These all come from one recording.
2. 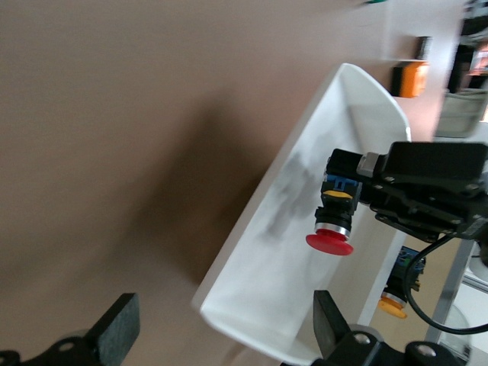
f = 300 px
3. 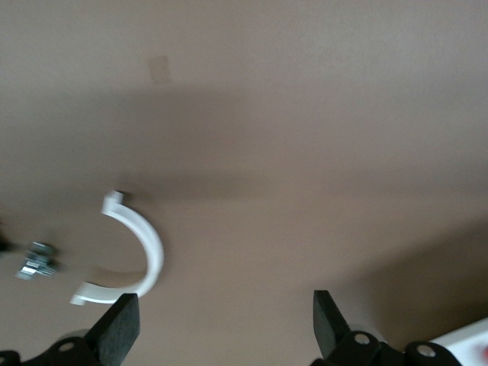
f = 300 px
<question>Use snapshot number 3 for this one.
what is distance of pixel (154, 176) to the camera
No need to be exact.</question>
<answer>383mm</answer>
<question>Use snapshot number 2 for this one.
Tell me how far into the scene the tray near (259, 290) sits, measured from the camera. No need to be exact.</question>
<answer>326mm</answer>
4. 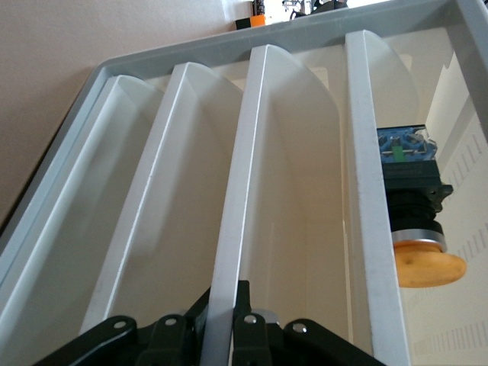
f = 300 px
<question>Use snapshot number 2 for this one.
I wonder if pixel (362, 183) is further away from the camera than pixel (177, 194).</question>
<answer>No</answer>
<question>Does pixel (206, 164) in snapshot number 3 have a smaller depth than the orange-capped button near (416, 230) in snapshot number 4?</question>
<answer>No</answer>
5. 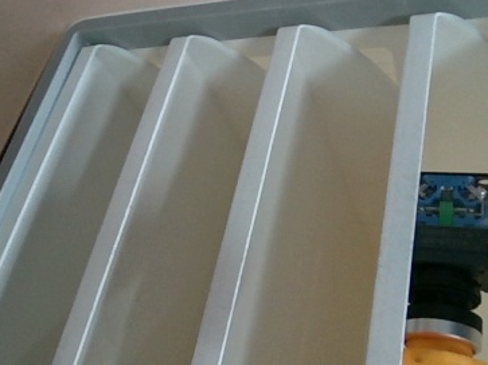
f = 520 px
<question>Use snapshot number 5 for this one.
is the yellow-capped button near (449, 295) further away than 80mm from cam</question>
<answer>Yes</answer>
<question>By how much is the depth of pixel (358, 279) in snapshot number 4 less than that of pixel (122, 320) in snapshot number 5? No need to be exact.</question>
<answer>112mm</answer>
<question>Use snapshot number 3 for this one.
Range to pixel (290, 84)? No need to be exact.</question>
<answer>336mm</answer>
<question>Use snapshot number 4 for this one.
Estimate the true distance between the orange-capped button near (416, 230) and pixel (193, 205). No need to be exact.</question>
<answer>155mm</answer>
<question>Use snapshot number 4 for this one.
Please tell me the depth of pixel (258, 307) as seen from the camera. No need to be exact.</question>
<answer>176mm</answer>
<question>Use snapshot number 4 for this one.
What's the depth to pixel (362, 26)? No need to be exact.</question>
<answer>198mm</answer>
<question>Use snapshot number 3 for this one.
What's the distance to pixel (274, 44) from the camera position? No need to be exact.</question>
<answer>320mm</answer>
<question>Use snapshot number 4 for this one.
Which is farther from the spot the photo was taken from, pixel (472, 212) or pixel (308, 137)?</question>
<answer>Pixel (308, 137)</answer>
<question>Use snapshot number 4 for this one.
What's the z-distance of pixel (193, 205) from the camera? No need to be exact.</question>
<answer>231mm</answer>
